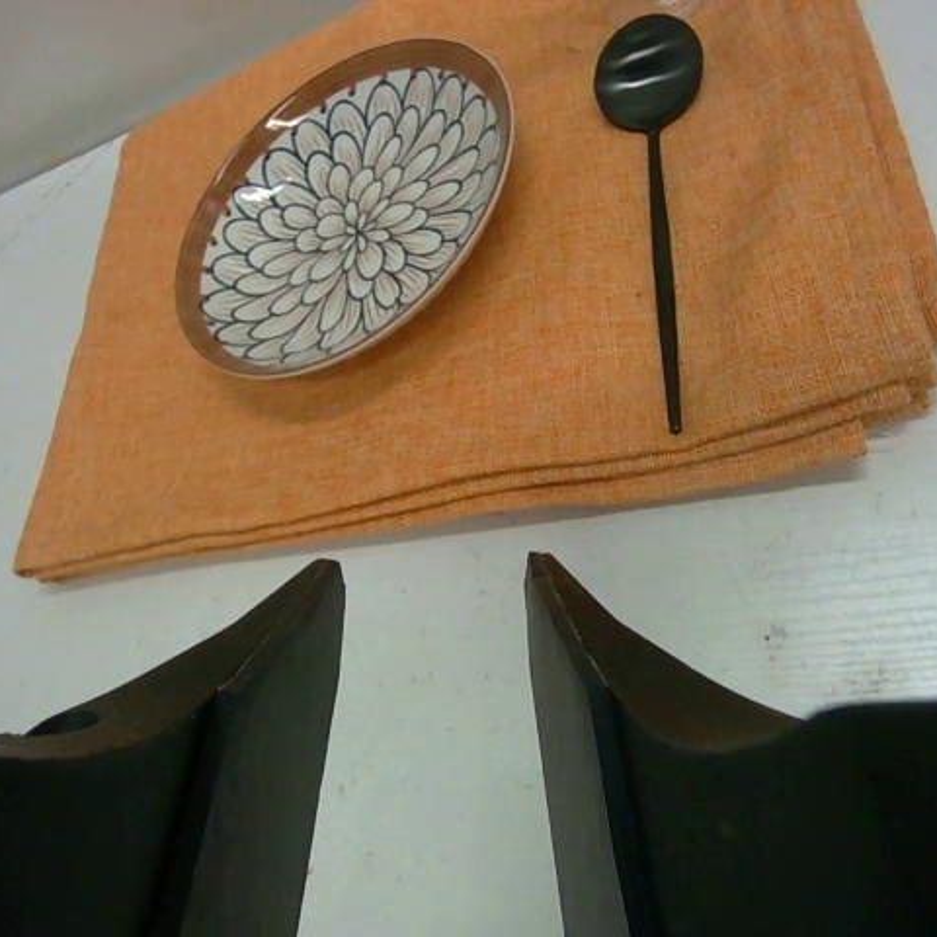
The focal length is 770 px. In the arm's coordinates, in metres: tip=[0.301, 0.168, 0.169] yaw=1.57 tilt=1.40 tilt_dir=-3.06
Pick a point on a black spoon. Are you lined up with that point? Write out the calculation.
Black spoon: pixel (649, 69)
Spot straight below the gripper: (651, 712)
Gap right in the picture ≈ 0.047 m
Gap up in the picture ≈ 0.266 m
Picture right, in the arm's axes = (cos(yaw), sin(yaw)) = (cos(1.57), sin(1.57)) = (0.001, 1.000)
Picture up, in the arm's axes = (-sin(yaw), cos(yaw)) = (-1.000, 0.001)
Move = gap right × picture right + gap up × picture up = 0.047 × (0.001, 1.000) + 0.266 × (-1.000, 0.001) = (-0.266, 0.047) m
New position = tip + move = (0.301, 0.168) + (-0.266, 0.047) = (0.035, 0.215) m
Distance to move = √((-0.266)² + 0.047²) = 0.270 m
Lined up (within 0.02 m)? 0.270 ≥ 0.02, so no
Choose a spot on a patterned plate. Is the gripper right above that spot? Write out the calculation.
Patterned plate: pixel (350, 203)
Spot straight below the gripper: (651, 712)
Gap right in the picture ≈ -0.121 m
Gap up in the picture ≈ 0.279 m
Picture right, in the arm's axes = (cos(yaw), sin(yaw)) = (cos(1.57), sin(1.57)) = (0.001, 1.000)
Picture up, in the arm's axes = (-sin(yaw), cos(yaw)) = (-1.000, 0.001)
Move = gap right × picture right + gap up × picture up = -0.121 × (0.001, 1.000) + 0.279 × (-1.000, 0.001) = (-0.279, -0.121) m
New position = tip + move = (0.301, 0.168) + (-0.279, -0.121) = (0.022, 0.047) m
Distance to move = √((-0.279)² + (-0.121)²) = 0.304 m
Lined up (within 0.02 m)? 0.304 ≥ 0.02, so no
